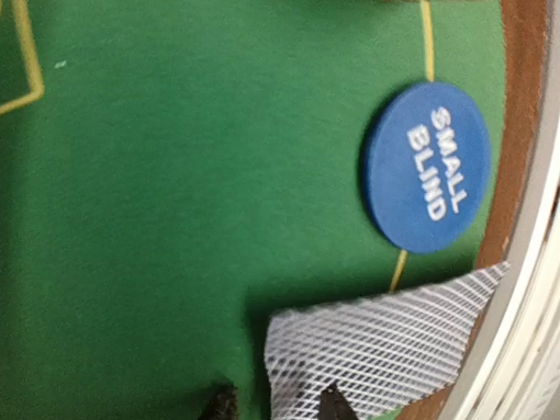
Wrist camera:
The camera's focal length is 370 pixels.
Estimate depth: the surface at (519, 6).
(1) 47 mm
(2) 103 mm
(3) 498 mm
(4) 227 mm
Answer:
2
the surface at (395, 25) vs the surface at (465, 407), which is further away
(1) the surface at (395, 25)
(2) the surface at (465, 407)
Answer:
2
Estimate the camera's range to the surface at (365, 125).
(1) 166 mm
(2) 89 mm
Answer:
2
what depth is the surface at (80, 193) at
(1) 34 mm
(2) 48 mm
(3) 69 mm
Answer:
3
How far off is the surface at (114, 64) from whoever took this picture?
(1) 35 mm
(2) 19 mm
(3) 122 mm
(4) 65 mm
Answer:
4
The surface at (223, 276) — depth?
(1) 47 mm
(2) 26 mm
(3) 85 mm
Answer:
3
